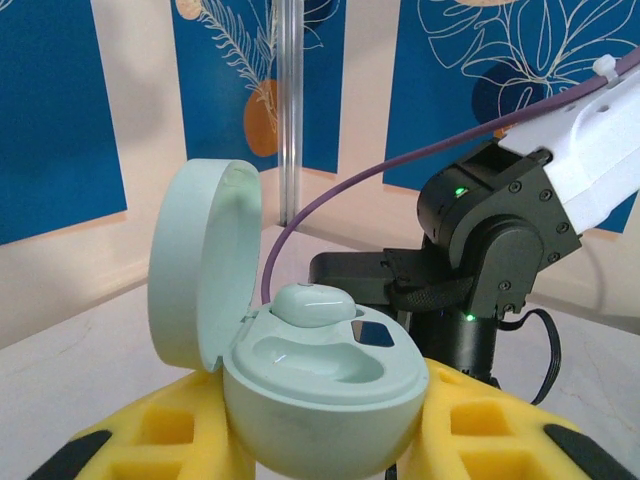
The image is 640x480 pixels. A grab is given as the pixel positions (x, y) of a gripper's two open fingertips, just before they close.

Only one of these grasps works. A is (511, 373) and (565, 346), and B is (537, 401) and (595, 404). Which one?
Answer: A

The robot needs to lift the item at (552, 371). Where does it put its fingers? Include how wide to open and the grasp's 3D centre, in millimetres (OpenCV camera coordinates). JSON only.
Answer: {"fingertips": [[515, 353], [566, 358]], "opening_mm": 33, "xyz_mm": [147, 78, 261]}

